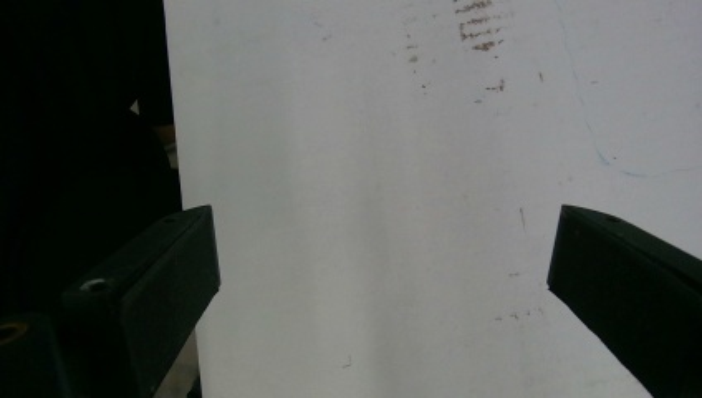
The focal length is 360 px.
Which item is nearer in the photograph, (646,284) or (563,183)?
(646,284)

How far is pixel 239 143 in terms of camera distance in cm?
26.4

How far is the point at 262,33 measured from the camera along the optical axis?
10.82 inches

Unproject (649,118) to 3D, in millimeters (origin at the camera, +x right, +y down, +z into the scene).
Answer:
(217, -58, 259)

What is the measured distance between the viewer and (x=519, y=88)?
26.4 centimetres

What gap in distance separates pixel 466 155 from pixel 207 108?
19.3cm

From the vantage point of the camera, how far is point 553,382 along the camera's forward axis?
0.236 meters

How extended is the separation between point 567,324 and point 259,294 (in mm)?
210

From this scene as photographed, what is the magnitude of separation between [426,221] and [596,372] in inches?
5.86

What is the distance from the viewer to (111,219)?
39.5 centimetres

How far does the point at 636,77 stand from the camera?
26.3 cm

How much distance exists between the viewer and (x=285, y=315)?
0.247 m

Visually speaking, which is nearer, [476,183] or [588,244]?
[588,244]

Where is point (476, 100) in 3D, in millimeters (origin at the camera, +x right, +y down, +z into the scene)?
(92, -72, 264)

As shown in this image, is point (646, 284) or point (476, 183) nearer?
point (646, 284)

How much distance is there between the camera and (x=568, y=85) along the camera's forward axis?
0.264 m

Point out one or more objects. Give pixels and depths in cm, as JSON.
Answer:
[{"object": "white mat", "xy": [373, 166], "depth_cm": 25.9}]

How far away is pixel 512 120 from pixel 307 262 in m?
0.180
